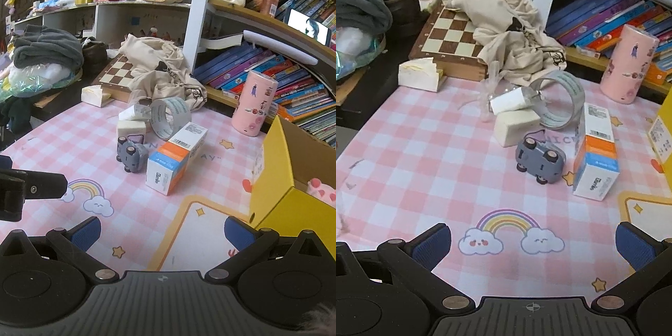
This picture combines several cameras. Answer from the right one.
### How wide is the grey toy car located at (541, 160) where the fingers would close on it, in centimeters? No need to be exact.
6

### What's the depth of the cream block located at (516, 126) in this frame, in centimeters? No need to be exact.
34

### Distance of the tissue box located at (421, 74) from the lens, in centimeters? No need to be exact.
39

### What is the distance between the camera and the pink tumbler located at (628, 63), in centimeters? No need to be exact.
49

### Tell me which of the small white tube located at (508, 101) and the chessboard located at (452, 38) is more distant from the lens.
chessboard

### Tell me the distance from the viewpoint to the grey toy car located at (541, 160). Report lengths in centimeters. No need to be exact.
31

